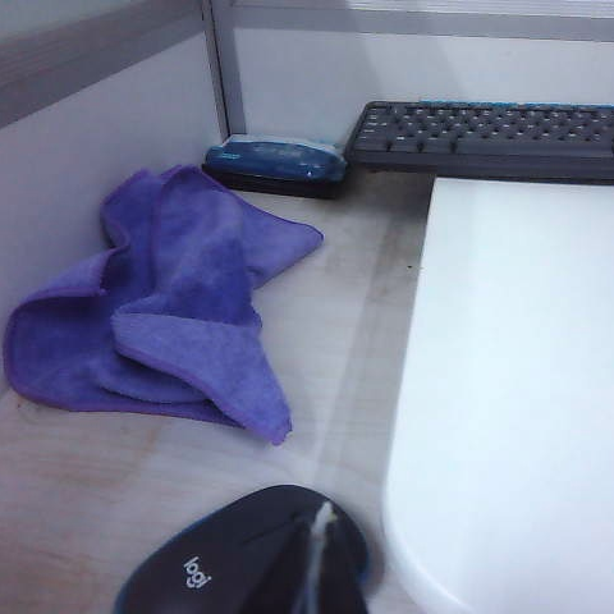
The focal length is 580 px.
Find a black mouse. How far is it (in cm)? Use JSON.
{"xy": [233, 557], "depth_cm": 20.5}
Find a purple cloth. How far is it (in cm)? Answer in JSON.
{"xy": [168, 306], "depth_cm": 32.5}
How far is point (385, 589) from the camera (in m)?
0.23
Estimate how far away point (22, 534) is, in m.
0.25
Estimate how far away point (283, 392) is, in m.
0.32
